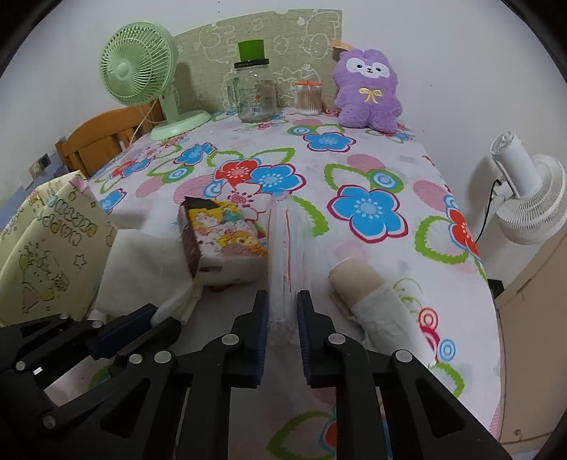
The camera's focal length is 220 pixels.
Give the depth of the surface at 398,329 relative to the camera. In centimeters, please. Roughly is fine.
11 cm
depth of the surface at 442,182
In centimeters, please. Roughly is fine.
23 cm
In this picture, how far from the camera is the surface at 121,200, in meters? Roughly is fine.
0.26 m
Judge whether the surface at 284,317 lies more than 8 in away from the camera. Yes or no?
no
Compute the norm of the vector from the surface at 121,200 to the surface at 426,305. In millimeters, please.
381 mm
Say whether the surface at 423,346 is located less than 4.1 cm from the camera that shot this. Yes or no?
no
